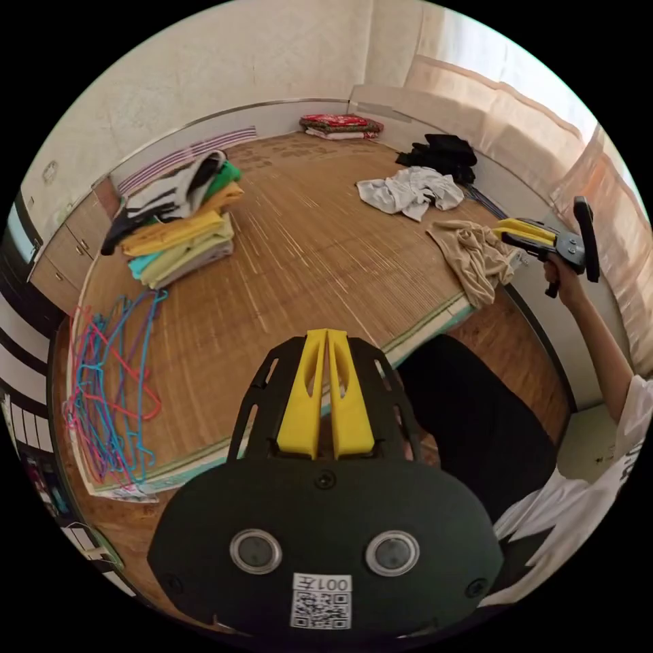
Operator: the depth at the spot at (347, 268)?
a. 7.4 in b. 15.7 in c. 3.5 in
Robot: b
Operator: Depth reading at the spot at (227, 435)?
a. 3.1 in b. 9.6 in c. 6.6 in d. 4.5 in
Robot: b
Operator: Can you tell me which is farther away, the spot at (174, 440) or the spot at (188, 313)?
a. the spot at (174, 440) b. the spot at (188, 313)
Robot: b
Operator: Which of the two, the spot at (271, 179) or the spot at (302, 279), is further from the camera?
a. the spot at (302, 279) b. the spot at (271, 179)
Robot: b
Operator: Calculate the distance from the spot at (302, 279) to the spot at (188, 313).
a. 5.3 in b. 10.0 in c. 18.9 in d. 35.6 in
Robot: b
Operator: How far apart, point to point, are the spot at (271, 179) and the spot at (227, 435)?
a. 19.9 in b. 34.6 in
Robot: b
